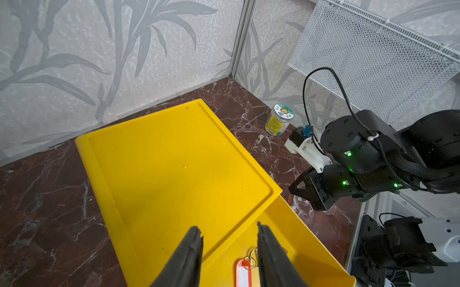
(1) How far is the yellow plastic drawer housing at (175, 175) displaced sideways from the gripper fingers?
(a) 7 centimeters to the right
(b) 7 centimeters to the left
Solution: b
(2) find the forward offset of the yellow plastic drawer housing at (175, 175) from the fingertips along the tool axis
(a) 19 centimeters
(b) 10 centimeters
Solution: b
